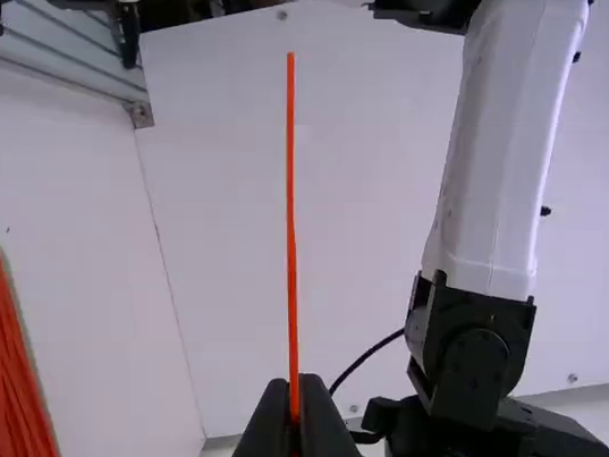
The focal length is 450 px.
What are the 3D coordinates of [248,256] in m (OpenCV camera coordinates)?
(-0.101, 0.052, 0.806)

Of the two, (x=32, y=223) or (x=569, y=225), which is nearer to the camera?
(x=32, y=223)

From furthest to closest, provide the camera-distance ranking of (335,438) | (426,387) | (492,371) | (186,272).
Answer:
(186,272) → (426,387) → (492,371) → (335,438)

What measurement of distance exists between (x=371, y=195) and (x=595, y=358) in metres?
0.51

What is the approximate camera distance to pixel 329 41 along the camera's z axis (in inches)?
29.73

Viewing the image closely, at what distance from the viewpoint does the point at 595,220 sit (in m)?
0.78

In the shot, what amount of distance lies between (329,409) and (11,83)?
0.54 metres

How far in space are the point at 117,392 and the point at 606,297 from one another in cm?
82.4

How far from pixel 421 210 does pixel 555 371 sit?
395 mm

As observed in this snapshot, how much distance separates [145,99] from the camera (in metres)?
0.76

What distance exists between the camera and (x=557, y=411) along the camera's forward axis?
785 millimetres

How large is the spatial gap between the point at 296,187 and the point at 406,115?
0.23m

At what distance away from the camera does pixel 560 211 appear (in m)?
0.79

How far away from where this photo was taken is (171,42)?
755 millimetres

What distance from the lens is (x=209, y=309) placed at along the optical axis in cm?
82.1

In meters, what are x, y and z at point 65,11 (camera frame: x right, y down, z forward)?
(-0.289, -0.261, 0.529)

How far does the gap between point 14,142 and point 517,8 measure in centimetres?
47.0

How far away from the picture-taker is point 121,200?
0.68m

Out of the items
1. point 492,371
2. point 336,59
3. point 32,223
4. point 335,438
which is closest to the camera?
point 335,438

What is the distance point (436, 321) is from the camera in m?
0.25

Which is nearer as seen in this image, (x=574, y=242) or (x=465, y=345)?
(x=465, y=345)

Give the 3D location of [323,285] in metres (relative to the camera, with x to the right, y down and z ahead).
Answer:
(0.034, 0.104, 0.812)

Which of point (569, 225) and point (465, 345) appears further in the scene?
point (569, 225)
